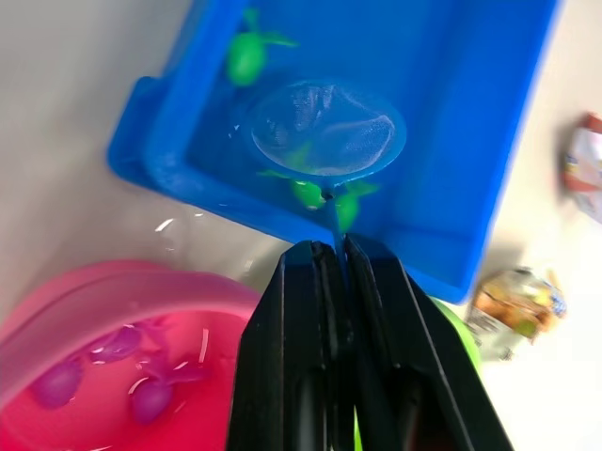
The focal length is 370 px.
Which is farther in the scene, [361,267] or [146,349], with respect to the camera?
[146,349]

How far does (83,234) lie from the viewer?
0.523 ft

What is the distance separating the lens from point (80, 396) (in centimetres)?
15.3

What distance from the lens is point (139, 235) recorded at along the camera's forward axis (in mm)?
174

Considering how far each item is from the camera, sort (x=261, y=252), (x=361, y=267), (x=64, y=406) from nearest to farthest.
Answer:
(x=361, y=267)
(x=64, y=406)
(x=261, y=252)

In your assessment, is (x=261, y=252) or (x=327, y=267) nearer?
(x=327, y=267)

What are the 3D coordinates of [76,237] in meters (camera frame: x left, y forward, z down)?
(0.097, 0.158, 0.006)

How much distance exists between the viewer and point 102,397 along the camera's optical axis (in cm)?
16.4

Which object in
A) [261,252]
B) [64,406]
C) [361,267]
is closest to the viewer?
[361,267]

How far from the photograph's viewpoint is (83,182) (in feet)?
0.513

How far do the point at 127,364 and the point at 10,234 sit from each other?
0.241 feet

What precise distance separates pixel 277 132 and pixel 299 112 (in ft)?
0.053

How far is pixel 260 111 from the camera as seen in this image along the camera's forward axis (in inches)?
6.65

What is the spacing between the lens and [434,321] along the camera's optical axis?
2.47 inches

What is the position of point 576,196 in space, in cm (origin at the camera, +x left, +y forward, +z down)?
(-33.2, 43.7, -3.1)

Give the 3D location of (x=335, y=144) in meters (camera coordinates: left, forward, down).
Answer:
(-0.016, 0.167, -0.036)

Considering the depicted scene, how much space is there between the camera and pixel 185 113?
0.124 meters

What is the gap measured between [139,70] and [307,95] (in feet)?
0.250

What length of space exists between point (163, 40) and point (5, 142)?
0.077 meters

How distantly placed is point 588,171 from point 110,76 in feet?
1.695

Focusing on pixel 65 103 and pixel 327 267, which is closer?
pixel 327 267

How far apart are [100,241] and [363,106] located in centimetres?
13.8

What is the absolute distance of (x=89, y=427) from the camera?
6.40 inches
